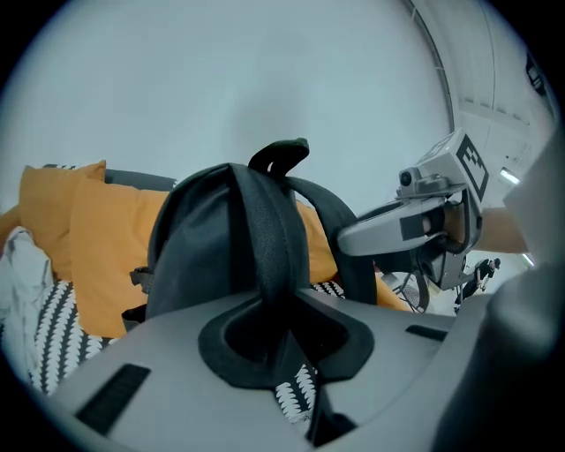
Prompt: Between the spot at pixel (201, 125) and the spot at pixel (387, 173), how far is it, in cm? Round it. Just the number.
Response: 118

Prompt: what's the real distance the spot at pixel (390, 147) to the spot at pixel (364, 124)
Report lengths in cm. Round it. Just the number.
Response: 36

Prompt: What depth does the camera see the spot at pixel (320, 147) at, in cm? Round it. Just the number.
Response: 57

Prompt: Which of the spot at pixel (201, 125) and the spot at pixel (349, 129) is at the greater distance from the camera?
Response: spot at pixel (349, 129)

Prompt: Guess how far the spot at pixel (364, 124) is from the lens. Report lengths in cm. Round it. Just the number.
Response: 57

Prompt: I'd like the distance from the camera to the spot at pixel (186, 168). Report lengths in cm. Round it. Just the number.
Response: 42

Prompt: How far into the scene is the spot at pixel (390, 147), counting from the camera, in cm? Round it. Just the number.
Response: 73

